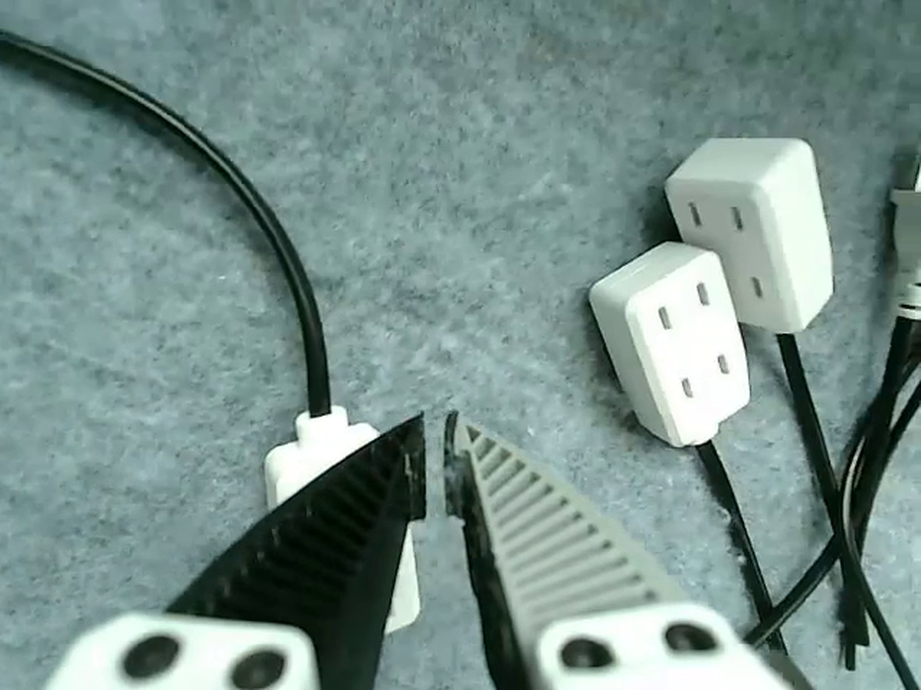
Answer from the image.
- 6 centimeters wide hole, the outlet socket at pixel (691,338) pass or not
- yes
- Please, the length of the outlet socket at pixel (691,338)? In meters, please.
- Estimated 0.053 meters.
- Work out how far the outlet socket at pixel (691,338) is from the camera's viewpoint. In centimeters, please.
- That's 16.6 centimeters.
